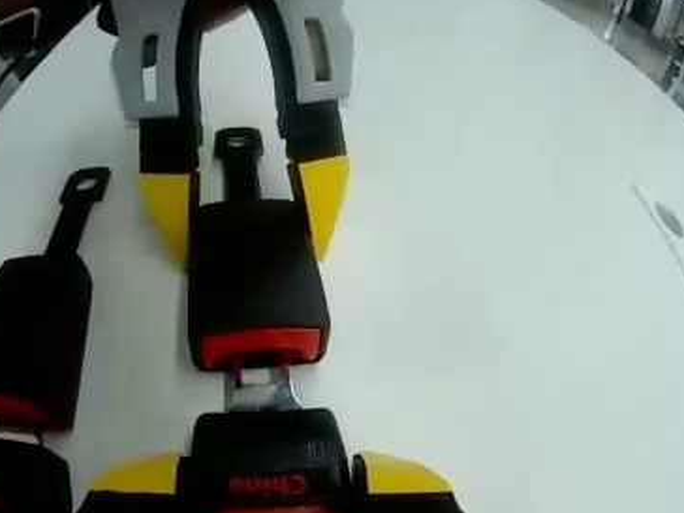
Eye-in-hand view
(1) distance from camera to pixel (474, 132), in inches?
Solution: 11.5 in
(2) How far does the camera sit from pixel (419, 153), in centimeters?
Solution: 26.2 cm
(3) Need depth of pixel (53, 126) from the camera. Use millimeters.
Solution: 234 mm
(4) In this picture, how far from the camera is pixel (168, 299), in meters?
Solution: 0.164 m
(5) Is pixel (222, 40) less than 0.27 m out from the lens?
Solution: No
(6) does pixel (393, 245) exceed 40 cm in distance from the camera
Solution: No
